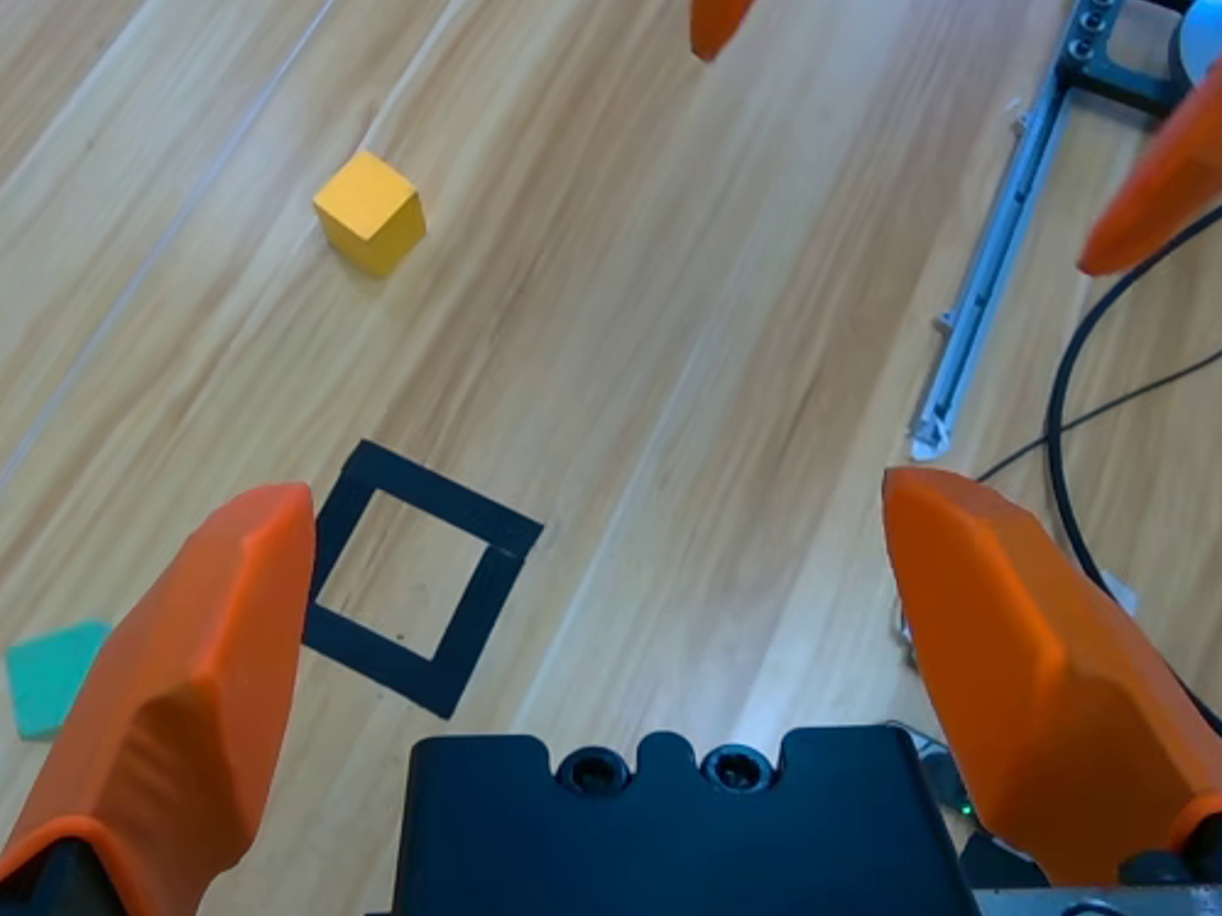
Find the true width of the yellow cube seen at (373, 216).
about 5.2 cm

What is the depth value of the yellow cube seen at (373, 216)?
about 47.8 cm

